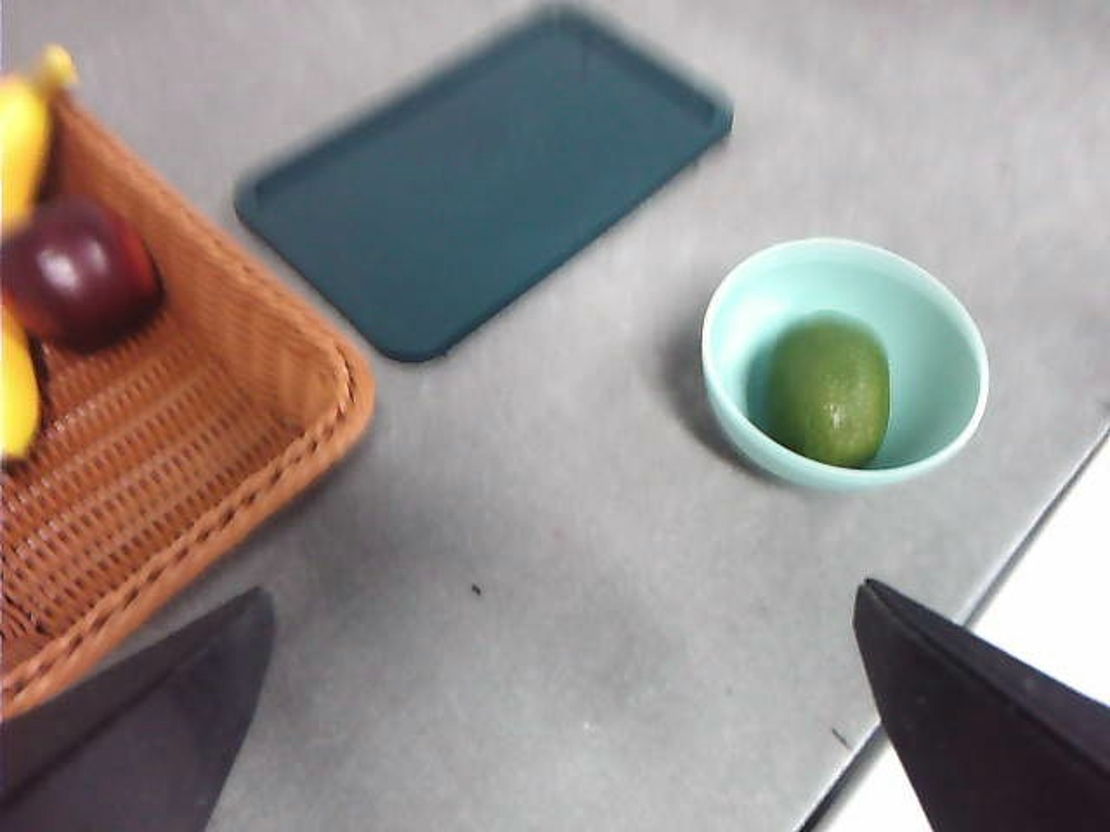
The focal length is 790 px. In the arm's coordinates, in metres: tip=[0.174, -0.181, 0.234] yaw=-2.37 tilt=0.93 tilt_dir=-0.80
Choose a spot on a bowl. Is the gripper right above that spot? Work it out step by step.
Bowl: at (744, 312)
Going straight down, the gripper lands at: (578, 798)
Offset right in the image ≈ 0.089 m
Offset up in the image ≈ 0.223 m
Image right, in the arm's axes = (cos(yaw), sin(yaw)) = (cos(-2.37), sin(-2.37)) = (-0.717, -0.697)
Image up, in the arm's axes = (-sin(yaw), cos(yaw)) = (0.697, -0.717)
Move = offset right * image right + offset up * image up = 0.089 * (-0.717, -0.697) + 0.223 * (0.697, -0.717) = (0.092, -0.222) m
Target = tip + move = (0.174, -0.181) + (0.092, -0.222) = (0.266, -0.403) m
Length of the move = sqrt(0.092^2 + (-0.222)^2) = 0.240 m
Lined up (within 0.02 m)? 0.240 >= 0.02, so no
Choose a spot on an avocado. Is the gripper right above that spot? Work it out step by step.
Avocado: at (833, 389)
Going straight down, the gripper lands at: (578, 798)
Offset right in the image ≈ 0.114 m
Offset up in the image ≈ 0.154 m
Image right, in the arm's axes = (cos(yaw), sin(yaw)) = (cos(-2.37), sin(-2.37)) = (-0.717, -0.697)
Image up, in the arm's axes = (-sin(yaw), cos(yaw)) = (0.697, -0.717)
Move = offset right * image right + offset up * image up = 0.114 * (-0.717, -0.697) + 0.154 * (0.697, -0.717) = (0.026, -0.190) m
Target = tip + move = (0.174, -0.181) + (0.026, -0.190) = (0.200, -0.371) m
Length of the move = sqrt(0.026^2 + (-0.190)^2) = 0.192 m
Lined up (within 0.02 m)? 0.192 >= 0.02, so no
